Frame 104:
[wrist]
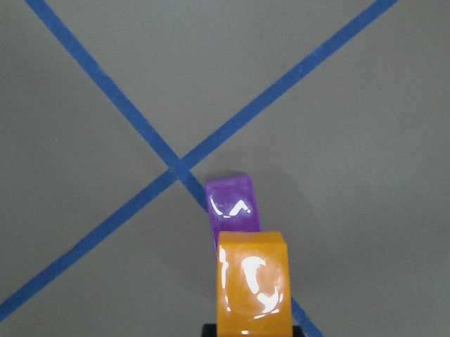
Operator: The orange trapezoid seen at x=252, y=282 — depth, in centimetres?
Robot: 14.6 cm
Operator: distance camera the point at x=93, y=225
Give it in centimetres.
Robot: 22.8 cm
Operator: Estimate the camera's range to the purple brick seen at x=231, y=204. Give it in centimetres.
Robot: 20.4 cm
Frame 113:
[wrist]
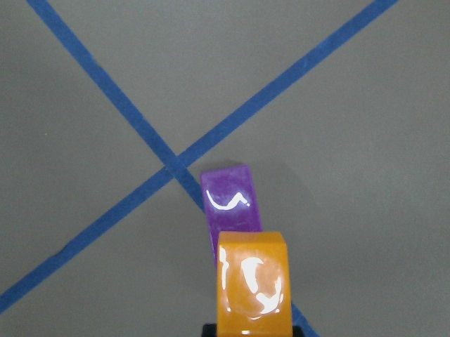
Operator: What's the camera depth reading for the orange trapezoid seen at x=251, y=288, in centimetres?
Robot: 14.2 cm
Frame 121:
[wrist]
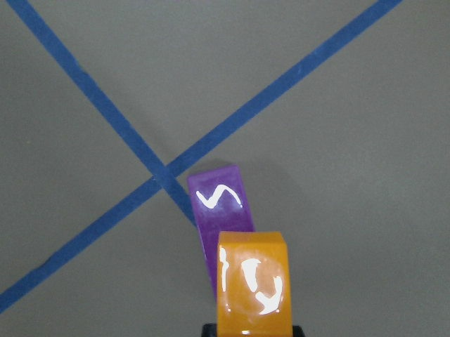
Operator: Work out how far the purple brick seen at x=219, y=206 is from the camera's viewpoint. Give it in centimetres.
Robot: 18.4 cm
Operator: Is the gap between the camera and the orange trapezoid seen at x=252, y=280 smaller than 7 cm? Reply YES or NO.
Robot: NO
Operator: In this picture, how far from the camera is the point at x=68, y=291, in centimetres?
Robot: 21.0 cm
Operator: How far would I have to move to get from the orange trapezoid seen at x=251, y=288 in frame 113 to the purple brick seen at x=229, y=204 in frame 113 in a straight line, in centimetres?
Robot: 5.9 cm
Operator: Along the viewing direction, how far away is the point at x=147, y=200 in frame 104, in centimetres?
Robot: 22.9 cm
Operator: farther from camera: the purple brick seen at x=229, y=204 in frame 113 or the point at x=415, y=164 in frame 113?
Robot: the point at x=415, y=164 in frame 113
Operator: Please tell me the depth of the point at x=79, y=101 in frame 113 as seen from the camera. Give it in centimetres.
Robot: 20.8 cm
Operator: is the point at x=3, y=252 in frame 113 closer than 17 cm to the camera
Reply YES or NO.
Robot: NO
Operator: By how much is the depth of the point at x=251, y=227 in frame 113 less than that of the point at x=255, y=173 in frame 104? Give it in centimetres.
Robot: 4.0 cm
